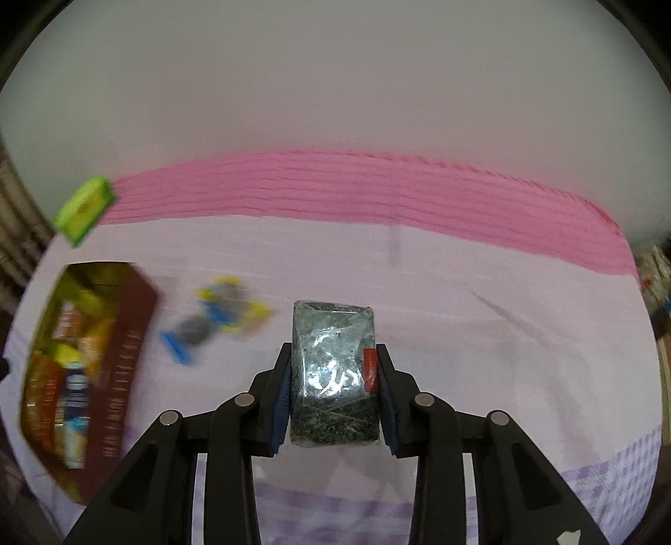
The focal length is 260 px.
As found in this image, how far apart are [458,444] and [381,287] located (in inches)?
6.47

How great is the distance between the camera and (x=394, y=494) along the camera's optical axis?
125mm

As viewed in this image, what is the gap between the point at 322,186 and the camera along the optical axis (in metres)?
0.296

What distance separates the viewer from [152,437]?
0.053 meters

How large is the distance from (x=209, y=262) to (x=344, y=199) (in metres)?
0.160

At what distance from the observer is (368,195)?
28.2cm

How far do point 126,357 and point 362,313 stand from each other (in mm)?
206

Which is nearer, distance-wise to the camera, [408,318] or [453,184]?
[408,318]

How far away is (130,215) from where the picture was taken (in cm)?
30.8

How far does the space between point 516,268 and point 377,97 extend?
0.264 meters

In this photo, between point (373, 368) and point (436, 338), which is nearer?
point (373, 368)

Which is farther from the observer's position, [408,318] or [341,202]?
[341,202]

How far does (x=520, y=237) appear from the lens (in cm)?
24.5

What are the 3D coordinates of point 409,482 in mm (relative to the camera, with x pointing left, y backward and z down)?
(-50, -128, 130)

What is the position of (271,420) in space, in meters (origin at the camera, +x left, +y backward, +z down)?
(0.019, -0.070, 0.042)

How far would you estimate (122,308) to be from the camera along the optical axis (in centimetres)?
16.5

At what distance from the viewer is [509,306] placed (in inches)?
7.70

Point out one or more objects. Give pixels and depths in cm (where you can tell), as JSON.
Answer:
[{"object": "dark clear-wrapped snack", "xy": [334, 369]}, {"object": "gold tin", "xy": [126, 356], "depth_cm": 16.5}]
